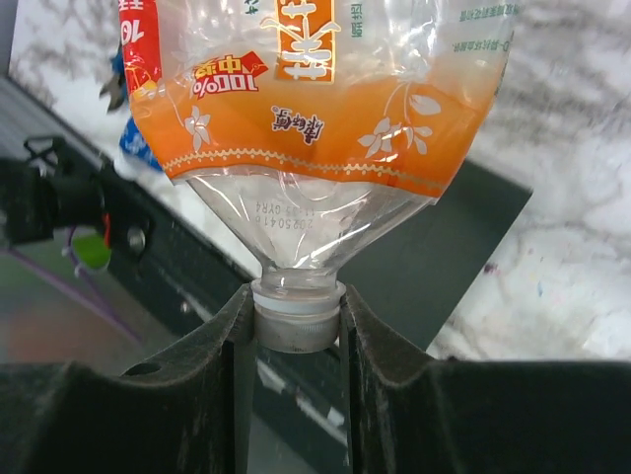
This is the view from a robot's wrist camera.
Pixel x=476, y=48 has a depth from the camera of 0.11 metres.
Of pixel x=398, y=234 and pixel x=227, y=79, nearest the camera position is pixel x=227, y=79.
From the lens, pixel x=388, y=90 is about 0.11 metres away.
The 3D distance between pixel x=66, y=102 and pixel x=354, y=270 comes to 0.44 metres.
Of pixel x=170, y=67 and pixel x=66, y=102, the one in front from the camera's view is pixel x=170, y=67.
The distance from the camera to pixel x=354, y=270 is 0.31 metres.
